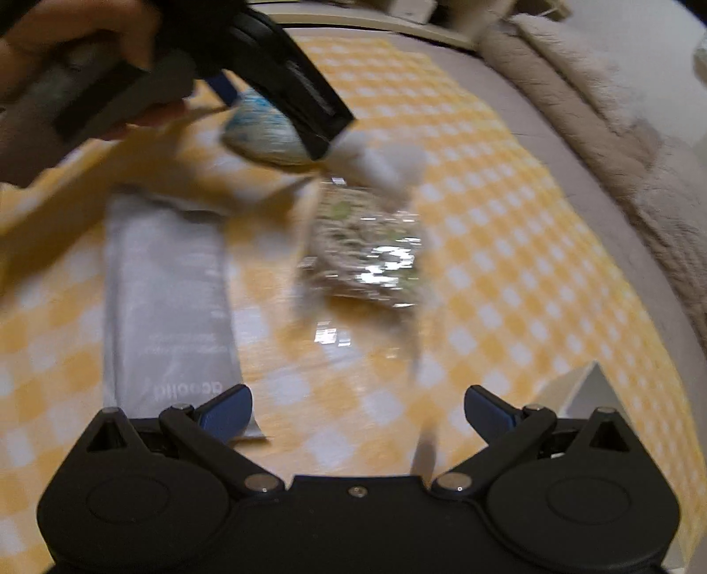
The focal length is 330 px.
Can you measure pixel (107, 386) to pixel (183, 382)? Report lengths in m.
0.04 meters
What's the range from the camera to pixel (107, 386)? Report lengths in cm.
13 centimeters
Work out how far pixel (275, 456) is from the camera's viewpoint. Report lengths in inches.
6 inches
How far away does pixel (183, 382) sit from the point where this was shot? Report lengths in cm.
14 centimeters
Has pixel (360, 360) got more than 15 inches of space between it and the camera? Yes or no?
No
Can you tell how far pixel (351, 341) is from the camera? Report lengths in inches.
8 inches
